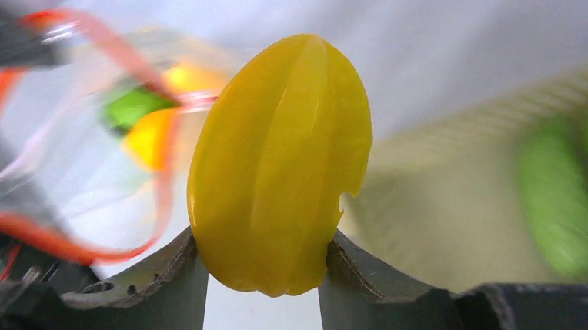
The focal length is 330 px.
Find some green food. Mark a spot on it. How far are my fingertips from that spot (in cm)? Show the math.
Where the fingertips would meet: at (263, 224), depth ≈ 14.9 cm
Green food: at (140, 101), depth ≈ 35.5 cm
Ahead = object depth - fingertip depth = 35.5 - 14.9 = 20.6 cm
Right of the fingertips ≈ -13.3 cm
Down from the fingertips ≈ -10.8 cm
Total distance = √(ahead² + right² + down²) = √(20.6² + (-13.3)² + (-10.8)²) = 26.8 cm
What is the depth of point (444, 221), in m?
0.306
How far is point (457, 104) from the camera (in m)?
0.334
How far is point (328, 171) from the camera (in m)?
0.103
